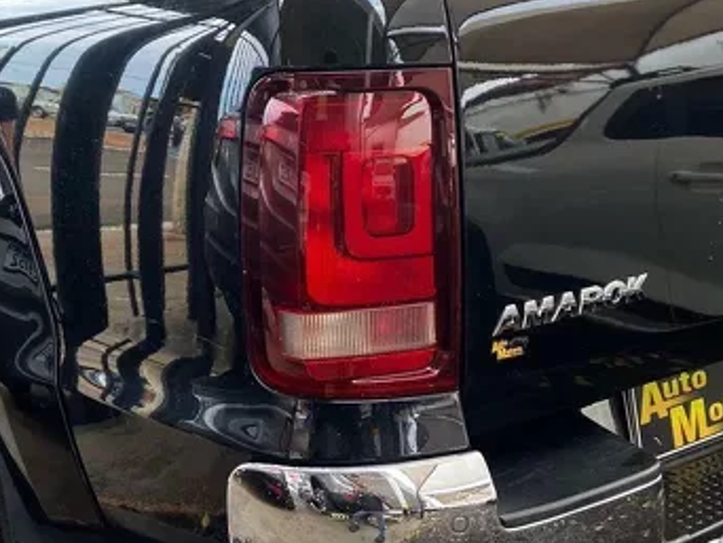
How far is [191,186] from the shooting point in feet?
5.71

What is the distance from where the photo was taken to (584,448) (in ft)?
6.31

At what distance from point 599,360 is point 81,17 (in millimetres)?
975

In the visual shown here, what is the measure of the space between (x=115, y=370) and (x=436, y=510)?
0.56 m

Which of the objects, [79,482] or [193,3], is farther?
[79,482]

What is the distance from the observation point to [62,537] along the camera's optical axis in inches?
88.6

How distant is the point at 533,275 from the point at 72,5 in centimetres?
85

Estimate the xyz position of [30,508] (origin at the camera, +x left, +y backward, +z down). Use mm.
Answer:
(591, -2221, 423)

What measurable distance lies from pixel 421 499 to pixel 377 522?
0.07 meters

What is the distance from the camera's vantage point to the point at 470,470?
1713 mm

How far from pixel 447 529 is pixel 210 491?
361mm

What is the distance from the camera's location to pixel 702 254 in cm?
203

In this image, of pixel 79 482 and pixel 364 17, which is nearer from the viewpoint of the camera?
pixel 364 17

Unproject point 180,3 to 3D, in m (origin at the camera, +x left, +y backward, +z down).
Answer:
(0.26, -1.79, -0.39)

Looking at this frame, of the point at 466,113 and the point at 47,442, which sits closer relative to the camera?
the point at 466,113

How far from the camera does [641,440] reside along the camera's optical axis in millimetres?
2130

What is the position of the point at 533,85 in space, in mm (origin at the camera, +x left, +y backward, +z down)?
(-243, -1772, -263)

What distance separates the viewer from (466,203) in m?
1.72

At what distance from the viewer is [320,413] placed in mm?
1712

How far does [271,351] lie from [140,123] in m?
0.39

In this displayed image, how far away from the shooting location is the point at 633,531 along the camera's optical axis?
6.11 feet
